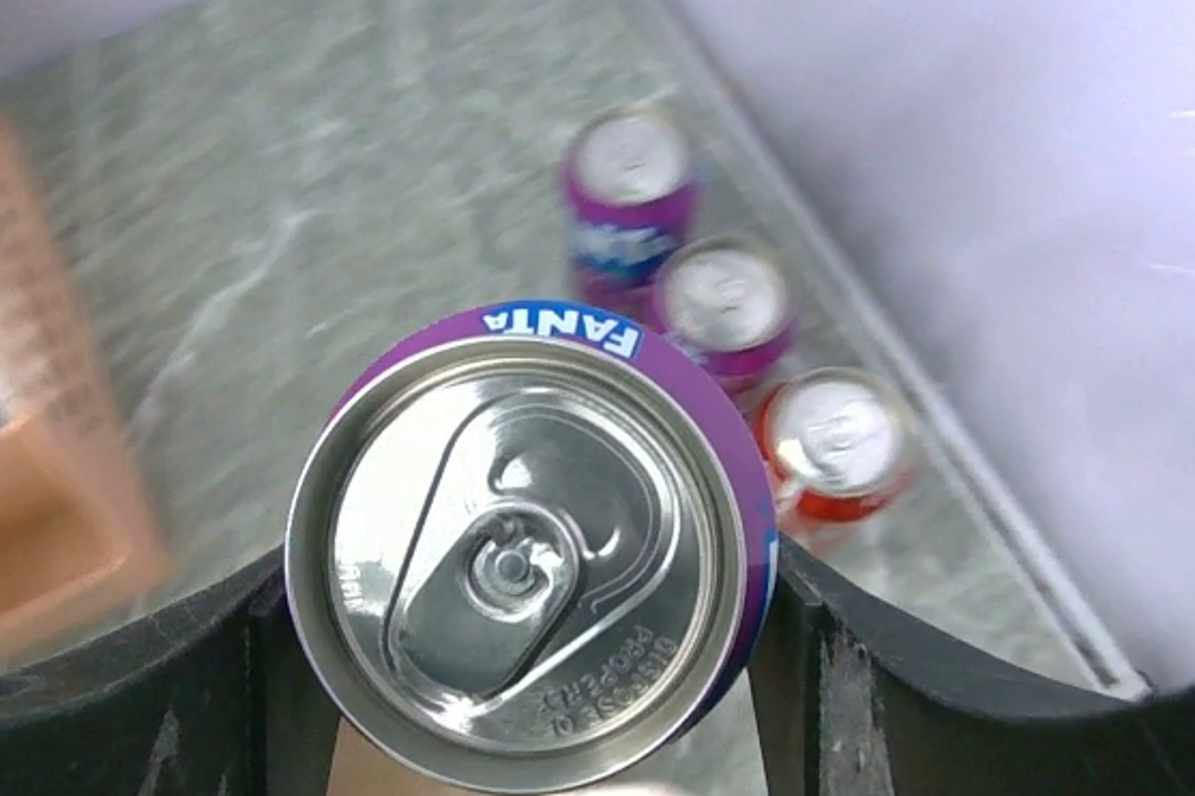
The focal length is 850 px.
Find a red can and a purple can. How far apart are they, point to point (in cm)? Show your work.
Red can: at (835, 428), depth ≈ 33.1 cm
Purple can: at (530, 541), depth ≈ 10.3 cm
Offset across the image ≈ 10.6 cm
Depth offset = 33.1 - 10.3 = 22.8 cm
Straight-line distance = √(offset across the image² + depth offset²) = √(10.6² + 22.8²) = 25.1 cm
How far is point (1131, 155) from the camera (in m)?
0.312
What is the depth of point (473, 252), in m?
0.496
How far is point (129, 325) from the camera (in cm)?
48.8
